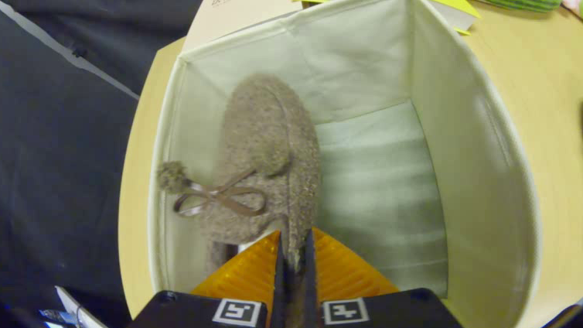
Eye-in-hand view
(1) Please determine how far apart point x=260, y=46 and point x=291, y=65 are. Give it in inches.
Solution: 1.3 in
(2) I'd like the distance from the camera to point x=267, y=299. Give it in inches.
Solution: 3.2 in
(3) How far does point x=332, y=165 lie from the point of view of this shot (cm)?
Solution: 26.0 cm
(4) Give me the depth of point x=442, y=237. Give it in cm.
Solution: 19.4 cm
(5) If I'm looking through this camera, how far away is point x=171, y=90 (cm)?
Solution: 14.8 cm
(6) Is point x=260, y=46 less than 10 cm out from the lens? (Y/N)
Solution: N
